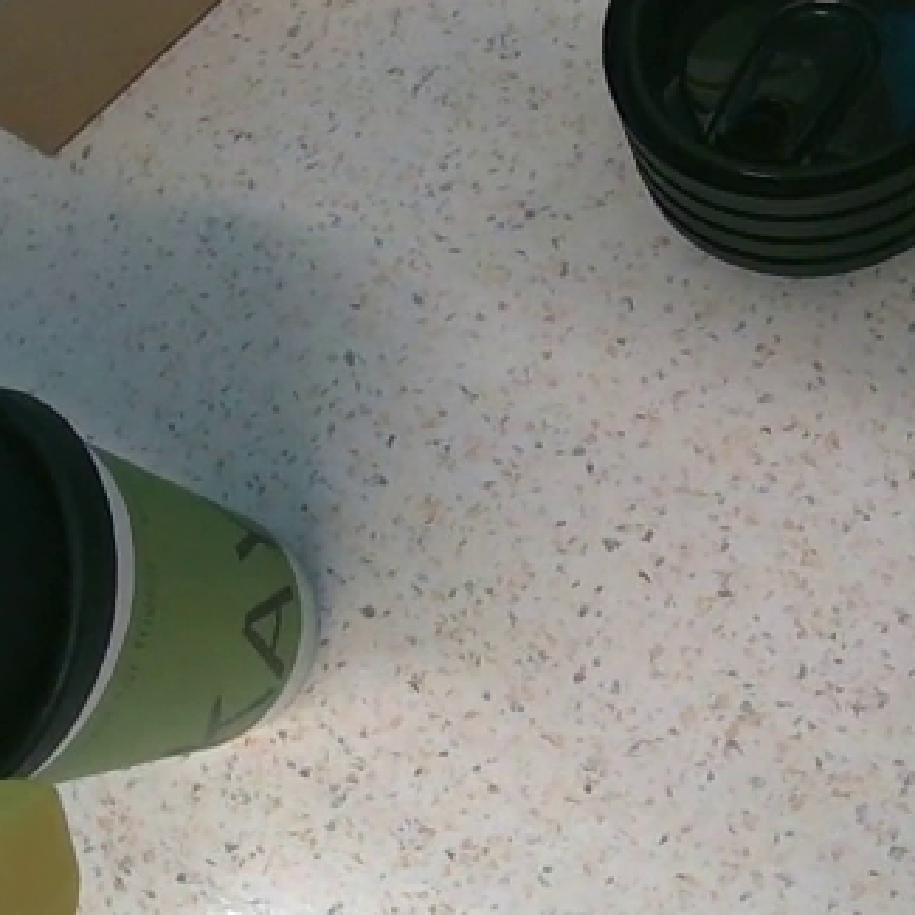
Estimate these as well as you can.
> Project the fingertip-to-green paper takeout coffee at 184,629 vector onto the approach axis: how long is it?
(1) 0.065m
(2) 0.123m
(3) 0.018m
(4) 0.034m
(2)
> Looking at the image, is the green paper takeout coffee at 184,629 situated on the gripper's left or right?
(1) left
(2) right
(1)
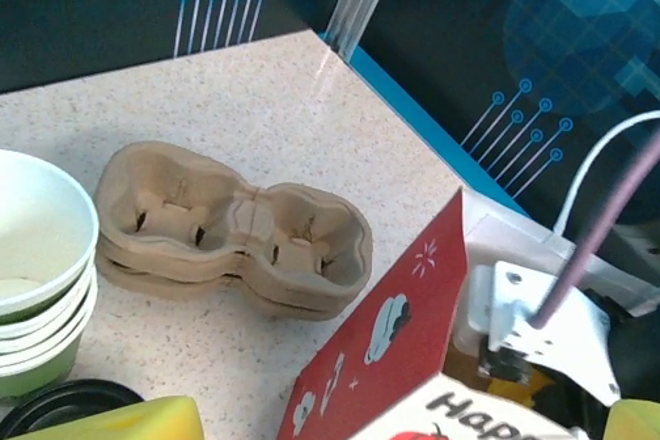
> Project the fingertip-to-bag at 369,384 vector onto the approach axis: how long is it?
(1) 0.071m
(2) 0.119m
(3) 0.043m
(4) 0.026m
(2)
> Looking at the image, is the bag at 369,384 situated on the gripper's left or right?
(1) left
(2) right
(1)
